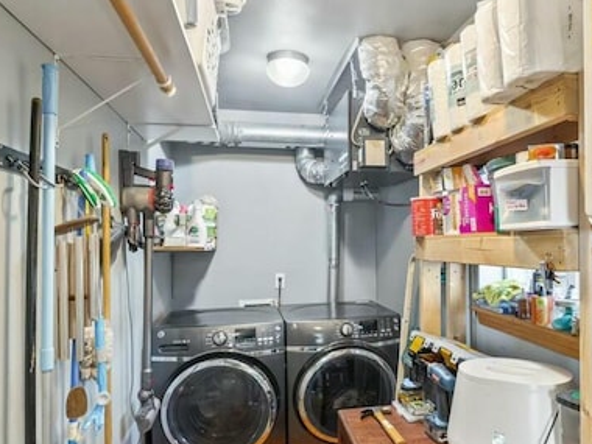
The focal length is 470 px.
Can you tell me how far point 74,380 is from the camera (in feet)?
5.32

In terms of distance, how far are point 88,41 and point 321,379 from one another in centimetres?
212

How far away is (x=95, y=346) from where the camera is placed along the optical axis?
1722 mm

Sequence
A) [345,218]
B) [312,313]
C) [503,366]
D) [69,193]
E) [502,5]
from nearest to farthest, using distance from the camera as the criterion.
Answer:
[502,5] → [503,366] → [69,193] → [312,313] → [345,218]

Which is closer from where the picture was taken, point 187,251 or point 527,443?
point 527,443

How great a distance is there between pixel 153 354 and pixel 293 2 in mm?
1943

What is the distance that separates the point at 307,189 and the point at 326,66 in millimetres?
1204

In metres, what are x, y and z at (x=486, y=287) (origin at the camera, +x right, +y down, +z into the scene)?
(0.80, 0.27, 1.85)

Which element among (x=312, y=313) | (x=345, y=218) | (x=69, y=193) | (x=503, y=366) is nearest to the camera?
(x=503, y=366)

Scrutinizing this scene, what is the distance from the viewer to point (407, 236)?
2966 mm

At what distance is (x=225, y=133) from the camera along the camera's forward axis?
10.9 feet

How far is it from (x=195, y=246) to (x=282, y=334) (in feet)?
3.00

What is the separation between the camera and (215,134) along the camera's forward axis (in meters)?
2.75

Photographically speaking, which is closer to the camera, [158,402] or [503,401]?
[503,401]

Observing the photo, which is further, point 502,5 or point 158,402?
point 158,402

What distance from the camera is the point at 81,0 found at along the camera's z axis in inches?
48.9

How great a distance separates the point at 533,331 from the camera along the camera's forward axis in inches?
59.1

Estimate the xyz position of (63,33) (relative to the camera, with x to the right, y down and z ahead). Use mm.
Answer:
(-621, -508, 1438)

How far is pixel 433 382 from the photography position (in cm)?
170

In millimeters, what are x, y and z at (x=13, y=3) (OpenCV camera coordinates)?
(-661, -515, 1282)

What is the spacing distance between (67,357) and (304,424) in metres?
1.68

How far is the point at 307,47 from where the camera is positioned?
8.49 feet

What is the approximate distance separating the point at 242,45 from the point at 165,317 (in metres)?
1.83
